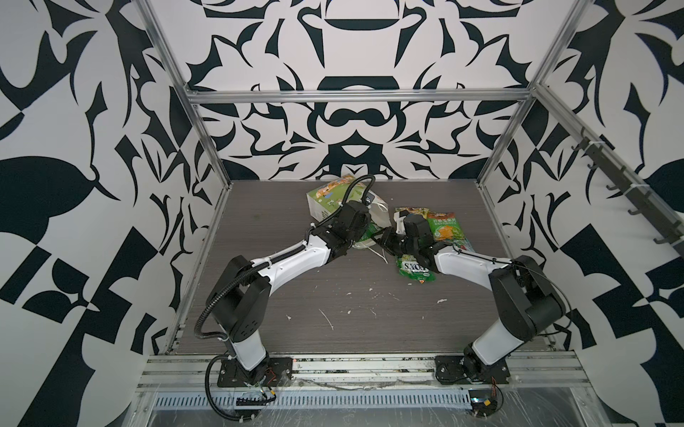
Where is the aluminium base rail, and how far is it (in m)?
(551, 370), 0.769 m
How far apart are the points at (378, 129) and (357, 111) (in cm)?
11.8
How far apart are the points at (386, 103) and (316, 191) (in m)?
0.415
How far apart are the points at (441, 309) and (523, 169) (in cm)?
60.6
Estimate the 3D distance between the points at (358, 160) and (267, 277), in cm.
80.3
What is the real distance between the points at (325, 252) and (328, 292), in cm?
36.5
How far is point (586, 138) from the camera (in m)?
0.711
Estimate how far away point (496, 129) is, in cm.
107.1
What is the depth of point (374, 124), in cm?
106.4
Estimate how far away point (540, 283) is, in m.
0.486
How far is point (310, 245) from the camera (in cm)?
58.9
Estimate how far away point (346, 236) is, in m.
0.663
